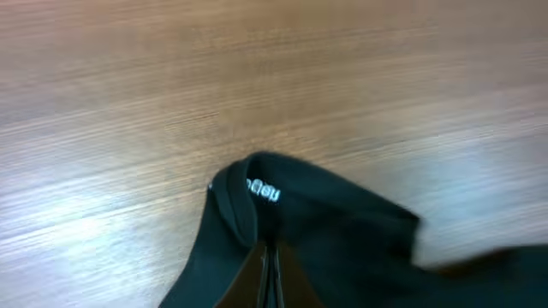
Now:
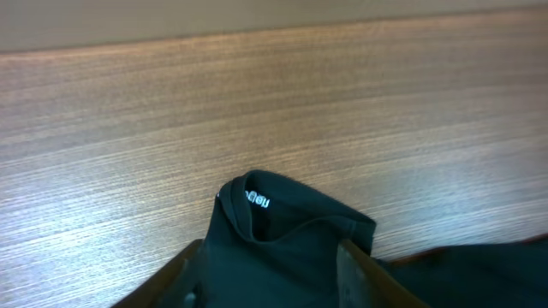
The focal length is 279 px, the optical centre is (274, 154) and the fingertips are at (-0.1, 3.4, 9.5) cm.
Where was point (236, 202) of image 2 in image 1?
[234, 195]
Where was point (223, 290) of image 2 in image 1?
out of view
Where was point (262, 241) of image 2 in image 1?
[272, 248]
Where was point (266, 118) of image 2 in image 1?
[273, 83]
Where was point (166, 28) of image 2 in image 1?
out of view
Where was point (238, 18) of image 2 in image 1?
out of view
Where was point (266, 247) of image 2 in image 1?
[278, 256]
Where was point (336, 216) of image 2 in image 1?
[369, 212]
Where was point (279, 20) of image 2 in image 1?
out of view
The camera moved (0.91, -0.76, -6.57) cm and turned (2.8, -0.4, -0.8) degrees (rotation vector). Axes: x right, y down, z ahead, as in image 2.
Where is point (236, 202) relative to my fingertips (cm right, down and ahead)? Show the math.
Same point in image 1: (234, 195)
Lens distortion: small
Without the rotation = (234, 195) rotated by (-2.8, 0.4, 0.8) degrees = (235, 208)
Shift in y = 208 − 202 = 6 px, too small to triangulate
Depth ≈ 24.1 cm
Right of the camera = (x − centre x) × depth / focal length = (236 − 274) × 24.1 / 279 = -3.3 cm
Down from the camera = (y − centre y) × depth / focal length = (202 − 154) × 24.1 / 279 = 4.1 cm
From the fingertips = (right, down, depth) − fingertips = (-3.3, 4.1, 24.1) − (-0.1, 3.4, 9.5) = (-3.2, 0.7, 14.6) cm
Would closing now pinch that exact spot? no
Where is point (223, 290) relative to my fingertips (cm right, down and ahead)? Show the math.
Same point in image 1: out of view, so can't triangulate
Depth ≈ 22.4 cm
Right of the camera = (x − centre x) × depth / focal length = (223 − 274) × 22.4 / 279 = -4.1 cm
Down from the camera = (y − centre y) × depth / focal length = (290 − 154) × 22.4 / 279 = 10.9 cm
From the fingertips = (right, down, depth) − fingertips = (-4.1, 10.9, 22.4) − (-0.1, 3.4, 9.5) = (-4.0, 7.5, 12.9) cm
Would closing now pinch that exact spot? no
